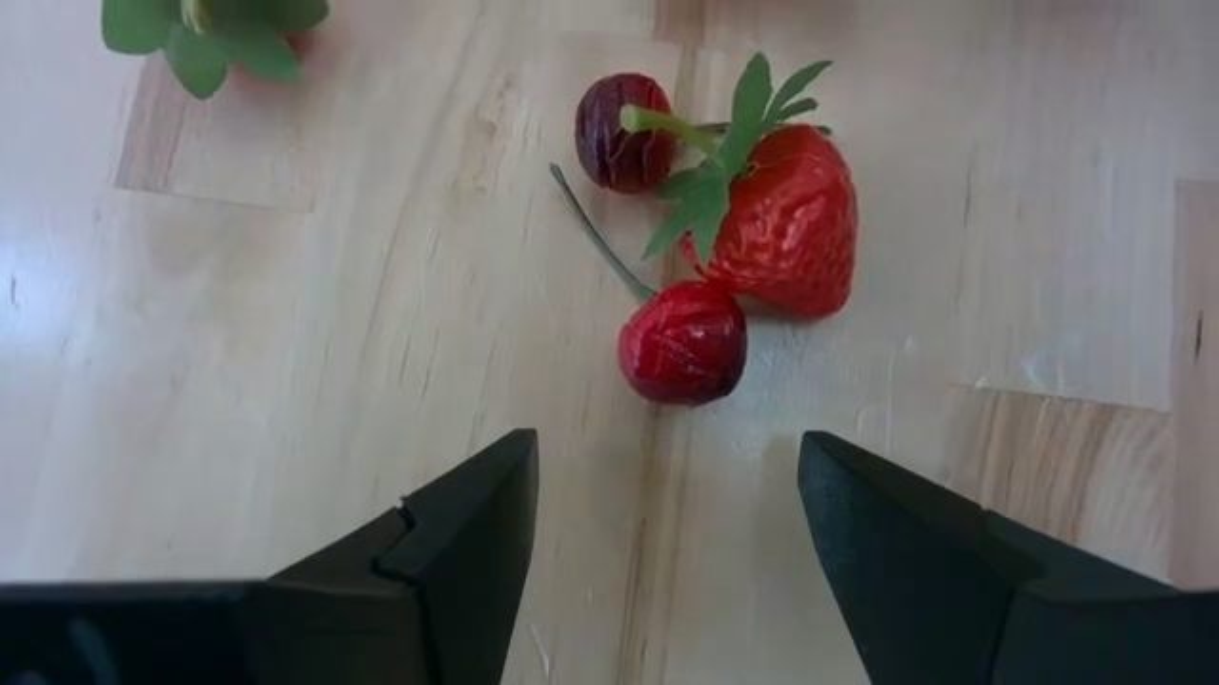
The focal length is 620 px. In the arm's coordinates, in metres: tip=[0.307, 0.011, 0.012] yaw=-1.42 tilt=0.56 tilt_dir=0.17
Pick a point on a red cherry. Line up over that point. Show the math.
Red cherry: pixel (684, 343)
Spot straight below the gripper: (668, 458)
Offset right in the picture ≈ 0.003 m
Offset up in the picture ≈ 0.019 m
Picture right, in the arm's axes = (cos(yaw), sin(yaw)) = (cos(-1.42), sin(-1.42)) = (0.150, -0.989)
Picture up, in the arm's axes = (-sin(yaw), cos(yaw)) = (0.989, 0.150)
Move = offset right · picture right + offset up · picture up = 0.003 · (0.150, -0.989) + 0.019 · (0.989, 0.150) = (0.019, 0.000) m
New position = tip + move = (0.307, 0.011) + (0.019, 0.000) = (0.326, 0.011) m
Distance to move = √(0.019² + 0.000²) = 0.019 m
Lined up to begin with (within 0.02 m)? 0.019 < 0.02, so yes
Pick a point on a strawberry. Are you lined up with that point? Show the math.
Strawberry: pixel (781, 191)
Spot straight below the gripper: (668, 458)
Offset right in the picture ≈ 0.017 m
Offset up in the picture ≈ 0.041 m
Picture right, in the arm's axes = (cos(yaw), sin(yaw)) = (cos(-1.42), sin(-1.42)) = (0.150, -0.989)
Picture up, in the arm's axes = (-sin(yaw), cos(yaw)) = (0.989, 0.150)
Move = offset right · picture right + offset up · picture up = 0.017 · (0.150, -0.989) + 0.041 · (0.989, 0.150) = (0.043, -0.011) m
New position = tip + move = (0.307, 0.011) + (0.043, -0.011) = (0.350, 0.000) m
Distance to move = √(0.043² + (-0.011)²) = 0.044 m
Lined up (within 0.02 m)? 0.044 ≥ 0.02, so no
